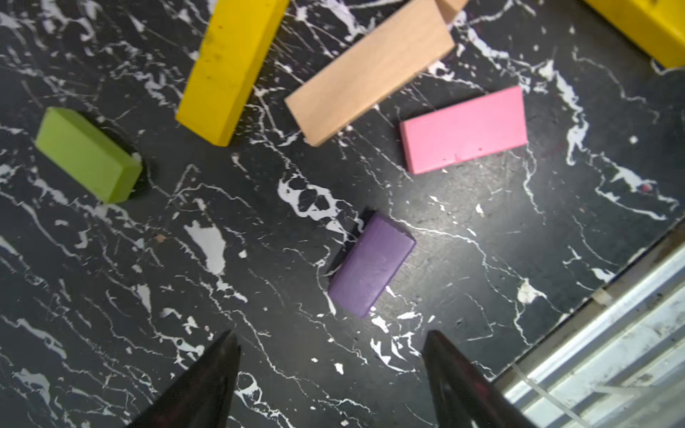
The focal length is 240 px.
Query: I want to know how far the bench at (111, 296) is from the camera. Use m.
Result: 0.198 m.
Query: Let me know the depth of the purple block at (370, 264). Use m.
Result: 0.151 m.
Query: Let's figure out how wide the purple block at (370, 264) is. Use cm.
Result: 3.0 cm.
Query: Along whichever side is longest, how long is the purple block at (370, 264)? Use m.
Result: 0.062 m.
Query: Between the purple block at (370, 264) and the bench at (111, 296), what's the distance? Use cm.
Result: 21.5 cm.
